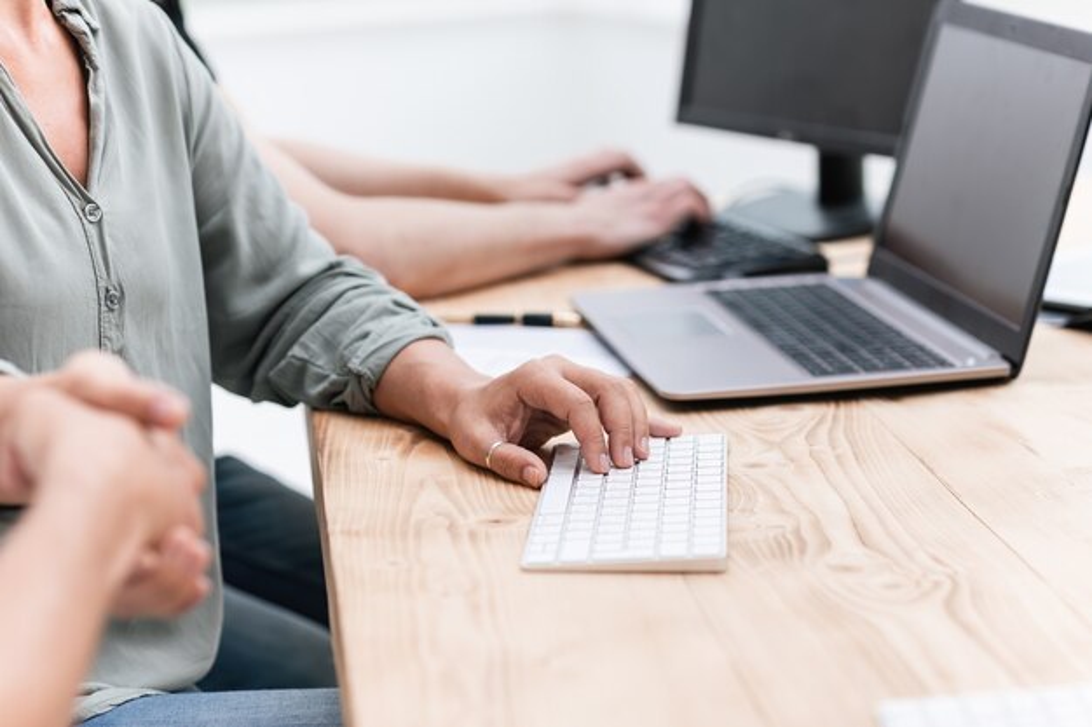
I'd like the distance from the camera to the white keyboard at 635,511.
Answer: 1.44m
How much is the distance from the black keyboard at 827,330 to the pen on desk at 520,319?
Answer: 0.25m
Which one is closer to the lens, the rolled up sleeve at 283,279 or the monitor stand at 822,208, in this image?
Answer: The rolled up sleeve
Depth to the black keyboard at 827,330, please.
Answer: 1.76m
